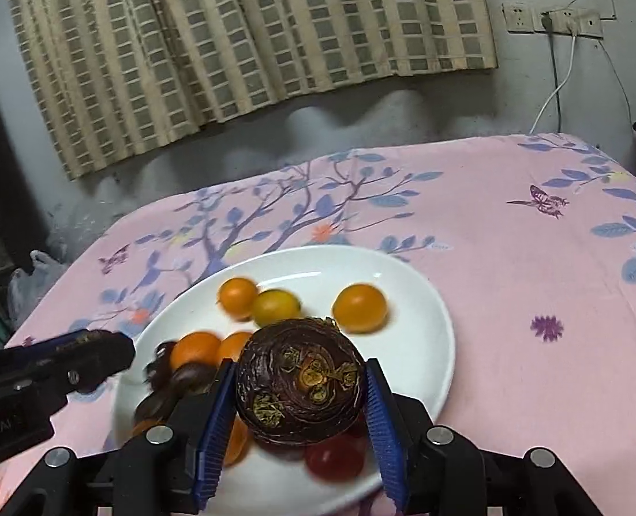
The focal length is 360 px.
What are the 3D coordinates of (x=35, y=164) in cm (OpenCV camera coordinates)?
(-120.8, -43.0, 114.1)

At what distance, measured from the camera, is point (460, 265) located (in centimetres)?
30.4

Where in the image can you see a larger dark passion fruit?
(299, 382)

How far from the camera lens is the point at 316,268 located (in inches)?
12.89

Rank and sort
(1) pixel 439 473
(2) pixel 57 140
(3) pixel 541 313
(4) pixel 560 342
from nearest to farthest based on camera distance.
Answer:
(1) pixel 439 473, (4) pixel 560 342, (3) pixel 541 313, (2) pixel 57 140

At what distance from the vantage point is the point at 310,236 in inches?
15.72

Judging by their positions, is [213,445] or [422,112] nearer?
[213,445]

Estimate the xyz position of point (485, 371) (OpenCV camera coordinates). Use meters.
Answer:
(0.112, 0.073, 0.210)

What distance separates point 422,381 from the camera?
20.0 cm

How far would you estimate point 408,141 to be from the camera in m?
0.958

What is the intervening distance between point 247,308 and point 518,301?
22.6 cm

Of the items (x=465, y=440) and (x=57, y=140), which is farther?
(x=57, y=140)

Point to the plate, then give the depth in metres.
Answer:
(426, 330), 0.228 metres

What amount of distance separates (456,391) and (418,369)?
3.0 centimetres

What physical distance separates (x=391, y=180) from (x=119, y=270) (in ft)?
1.370

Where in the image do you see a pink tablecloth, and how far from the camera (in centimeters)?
[588, 290], 22.7 centimeters

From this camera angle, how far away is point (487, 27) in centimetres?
63.3

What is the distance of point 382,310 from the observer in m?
0.253

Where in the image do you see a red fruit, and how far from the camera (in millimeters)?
(334, 457), 158 millimeters

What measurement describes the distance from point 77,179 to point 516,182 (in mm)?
1444

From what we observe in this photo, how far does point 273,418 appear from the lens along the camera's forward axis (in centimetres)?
9.7
